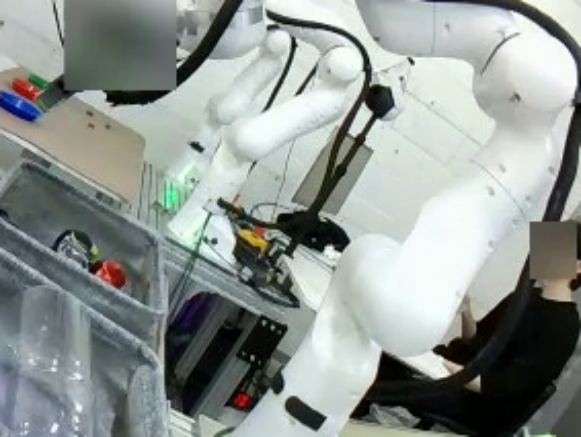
- So is point (50, 234) further from the camera than 2 m, would you say?
= Nope.
- distance point (191, 212) and point (5, 364)
I need it in meters. Just the number.
= 1.50
- More than 1.7 m between the camera and point (233, 335)?
= Yep.
- Point (5, 364) — depth, in meters? Just the number.
= 0.52
- Judge whether point (111, 187) lies more than 0.9 m away from the camera.
= Yep.
